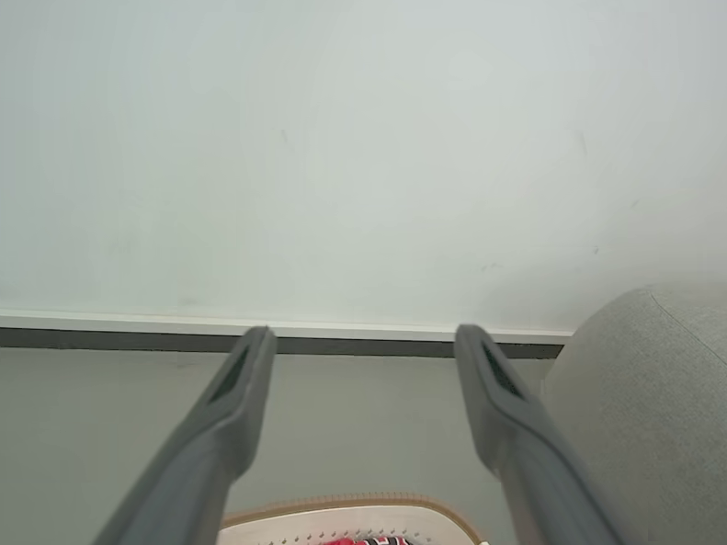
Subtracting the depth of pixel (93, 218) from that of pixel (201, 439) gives -0.52 metres.
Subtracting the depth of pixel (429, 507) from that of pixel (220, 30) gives 0.08 metres.
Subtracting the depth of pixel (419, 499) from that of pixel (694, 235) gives 0.39 metres.
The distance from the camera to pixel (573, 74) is 0.63 metres.
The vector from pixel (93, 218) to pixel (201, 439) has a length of 0.63 metres.
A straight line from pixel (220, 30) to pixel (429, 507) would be 0.57 metres long.
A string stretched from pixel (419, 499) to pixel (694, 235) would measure 0.74 metres.
